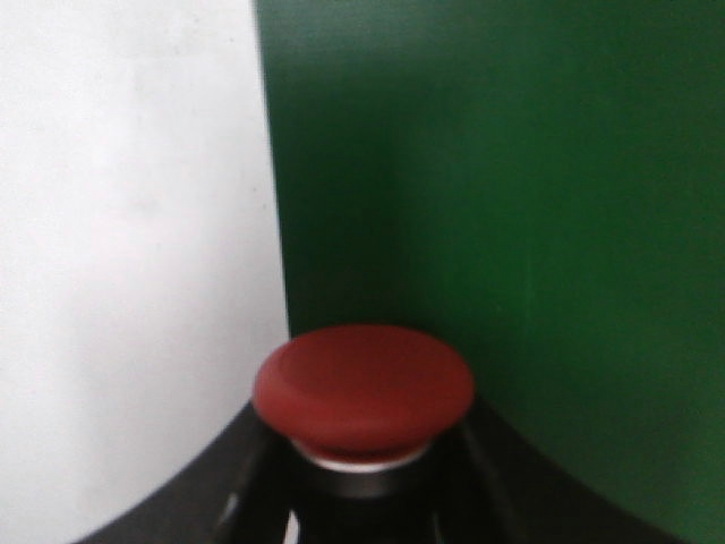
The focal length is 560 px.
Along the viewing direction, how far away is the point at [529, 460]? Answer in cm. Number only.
8.0
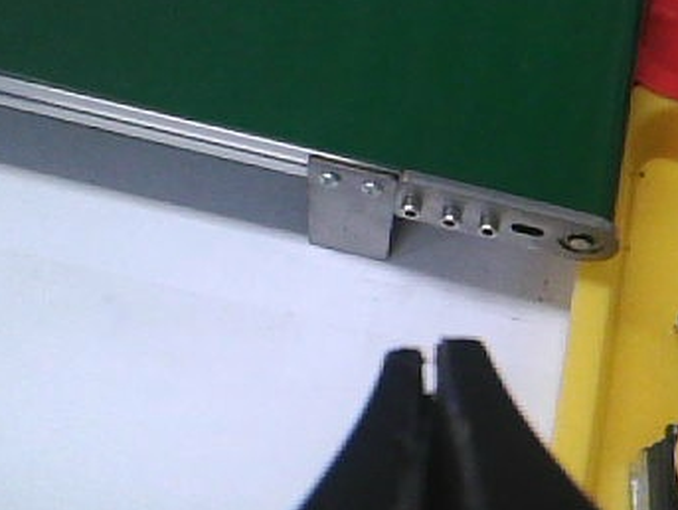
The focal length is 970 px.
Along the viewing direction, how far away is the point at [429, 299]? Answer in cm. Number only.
39.6
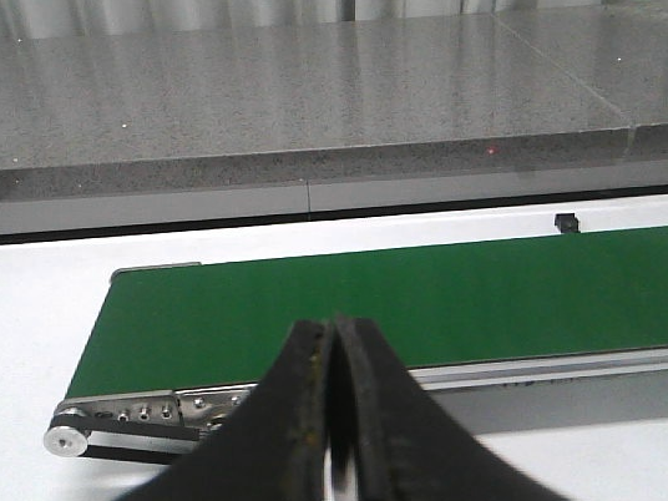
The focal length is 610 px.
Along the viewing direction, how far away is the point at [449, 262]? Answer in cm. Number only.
53.1
